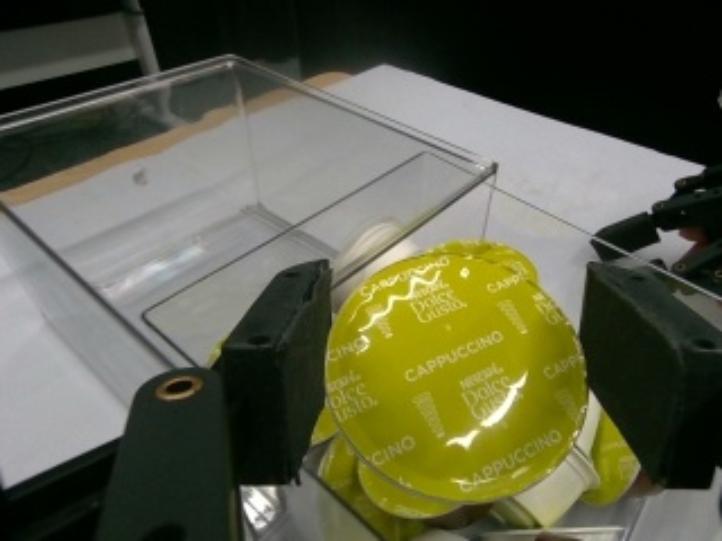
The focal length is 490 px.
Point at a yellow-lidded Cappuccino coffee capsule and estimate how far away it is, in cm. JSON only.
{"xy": [454, 377], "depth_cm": 8.1}
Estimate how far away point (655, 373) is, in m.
0.073
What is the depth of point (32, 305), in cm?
28.5
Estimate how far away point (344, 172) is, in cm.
28.5
